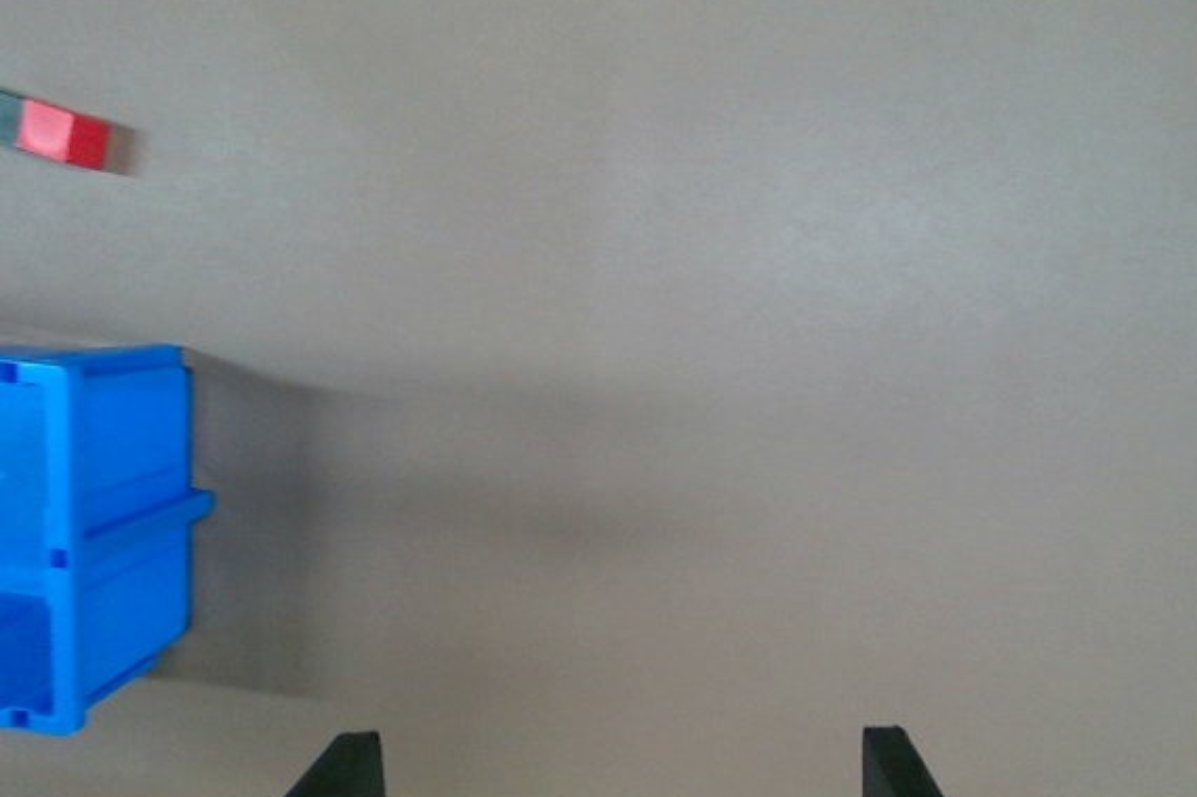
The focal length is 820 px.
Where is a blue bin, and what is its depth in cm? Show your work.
Position in the image: (99, 505)
Opposite edges: (106, 352), (106, 695)
Span in pixels = 695 - 352 = 343 px
True span ≈ 24.6 cm
Distance = focal length × true span / span in pixels = 820 × 24.6 / 343 = 58.8 cm
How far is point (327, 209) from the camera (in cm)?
60.9
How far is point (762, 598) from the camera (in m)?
0.649
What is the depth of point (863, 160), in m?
0.584
